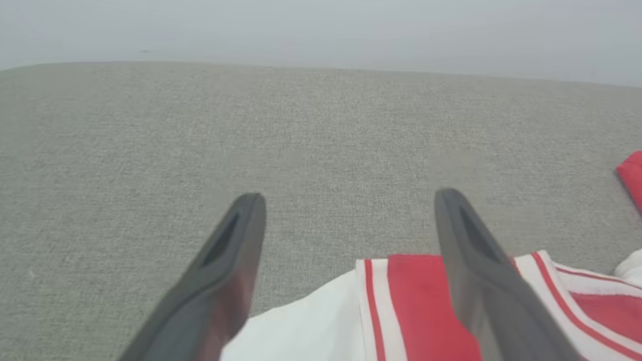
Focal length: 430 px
true distance the surface at <292, 297> to the surface at <230, 183>:
9.7 centimeters
direct distance the surface at <134, 311>–the surface at <281, 312>:
7.3 centimeters
estimated depth of the surface at <574, 214>:
26.8 centimeters
range offset the surface at <149, 118> behind the surface at <230, 183>:
6.3 centimeters
spatial distance the surface at <574, 214> to the surface at <149, 118>:
32.0 centimeters
the surface at <276, 133> depth (from camera):
33.8 centimeters
camera-to-surface at <292, 297> distance:
22.9 centimeters
depth of the surface at <134, 311>:
22.7 centimeters
